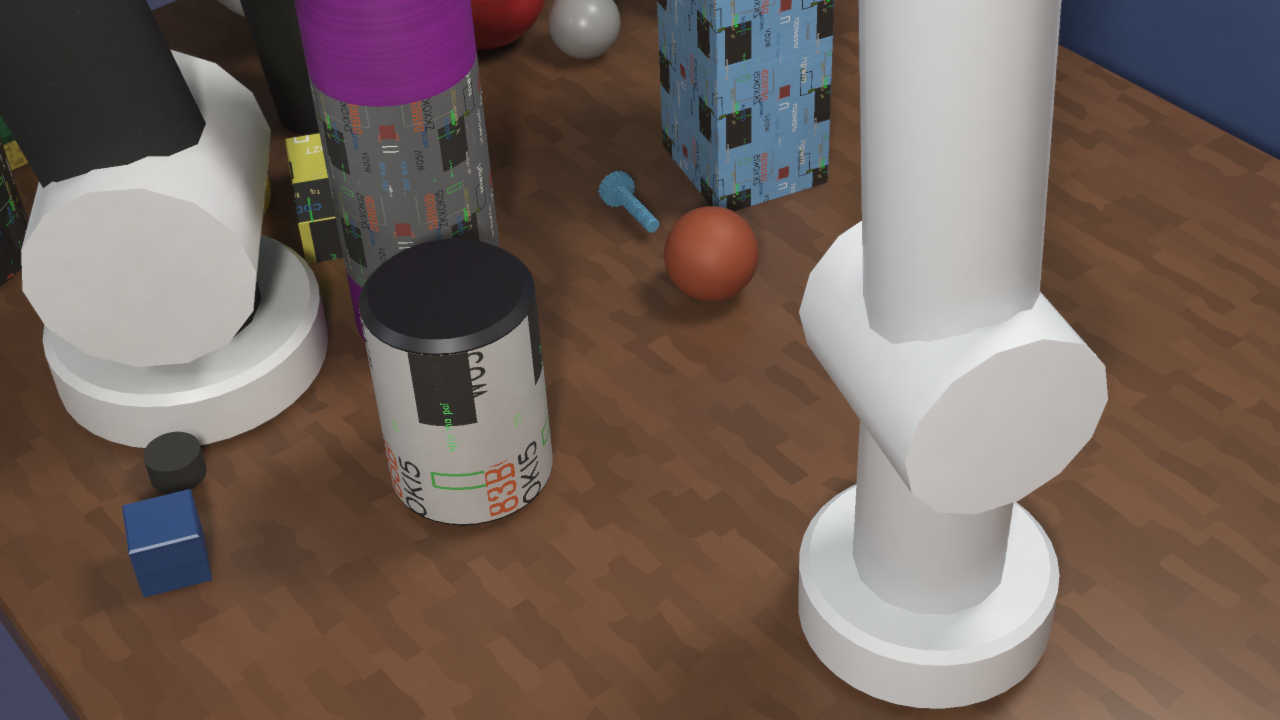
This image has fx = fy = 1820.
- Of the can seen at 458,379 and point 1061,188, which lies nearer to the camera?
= can seen at 458,379
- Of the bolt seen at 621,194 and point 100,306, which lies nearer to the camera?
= point 100,306
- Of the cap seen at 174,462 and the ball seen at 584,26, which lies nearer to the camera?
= cap
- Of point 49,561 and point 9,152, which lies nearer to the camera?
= point 49,561
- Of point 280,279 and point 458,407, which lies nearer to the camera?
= point 458,407
